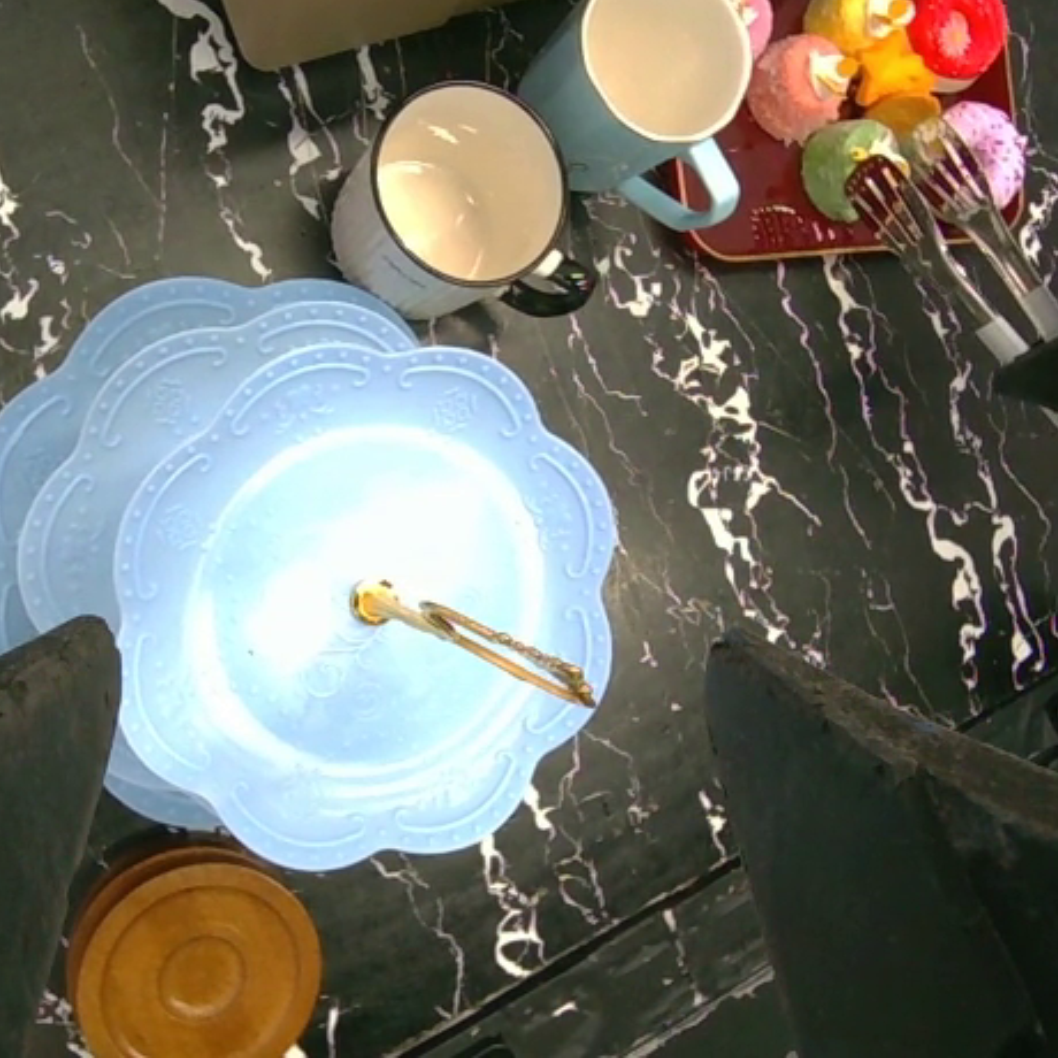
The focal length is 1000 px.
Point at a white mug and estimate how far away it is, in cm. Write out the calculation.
Location: (451, 201)
Edge pixels: (336, 203), (566, 198)
Apparent size = √((566 - 336)² + (203 - 198)²) = 230 px
Real size ≈ 10.3 cm
Distance = focal length · real size / apparent size = 1000 · 10.3 / 230 = 44.8 cm
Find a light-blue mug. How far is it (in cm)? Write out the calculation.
Location: (633, 81)
Edge pixels: (524, 77), (741, 100)
Apparent size = √((741 - 524)² + (100 - 77)²) = 218 px
Real size ≈ 10.0 cm
Distance = focal length · real size / apparent size = 1000 · 10.0 / 218 = 45.9 cm
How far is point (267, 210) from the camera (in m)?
0.49
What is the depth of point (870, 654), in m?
0.60
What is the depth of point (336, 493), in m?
0.29
